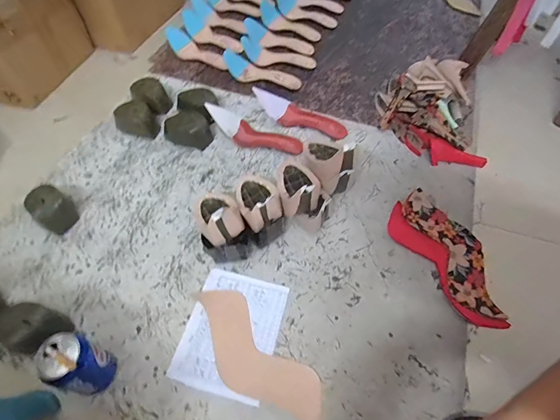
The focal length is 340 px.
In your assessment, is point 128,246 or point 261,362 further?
point 128,246

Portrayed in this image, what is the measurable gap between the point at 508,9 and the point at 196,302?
1004mm

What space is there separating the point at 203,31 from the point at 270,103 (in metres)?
0.430

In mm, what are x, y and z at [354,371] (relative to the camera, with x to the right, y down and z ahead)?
(117, 252, 528)

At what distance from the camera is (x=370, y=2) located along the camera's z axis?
126.0 cm

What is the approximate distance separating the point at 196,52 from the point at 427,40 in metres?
0.734

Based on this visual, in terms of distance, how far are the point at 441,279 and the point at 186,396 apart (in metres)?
0.470

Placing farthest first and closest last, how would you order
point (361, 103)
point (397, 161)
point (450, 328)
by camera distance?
1. point (361, 103)
2. point (397, 161)
3. point (450, 328)

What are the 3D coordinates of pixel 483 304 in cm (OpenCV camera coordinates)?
(35.0, 16.3, 58.3)

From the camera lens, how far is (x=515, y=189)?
2.405 ft

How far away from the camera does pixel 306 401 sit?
506mm

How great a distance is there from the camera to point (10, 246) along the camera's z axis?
65.9 cm

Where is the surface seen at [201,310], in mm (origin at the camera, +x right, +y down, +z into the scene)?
(-135, 172, 580)

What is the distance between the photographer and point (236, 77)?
3.048ft

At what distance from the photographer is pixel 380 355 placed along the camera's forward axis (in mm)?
542

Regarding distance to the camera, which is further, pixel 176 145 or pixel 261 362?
pixel 176 145

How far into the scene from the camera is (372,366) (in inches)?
20.91

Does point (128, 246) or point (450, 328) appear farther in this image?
point (128, 246)

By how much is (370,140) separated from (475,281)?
385 mm

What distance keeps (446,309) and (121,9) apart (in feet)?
3.954

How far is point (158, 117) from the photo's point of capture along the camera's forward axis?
88.6cm

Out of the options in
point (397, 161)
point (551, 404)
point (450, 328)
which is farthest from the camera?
point (397, 161)

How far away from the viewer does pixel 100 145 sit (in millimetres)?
816
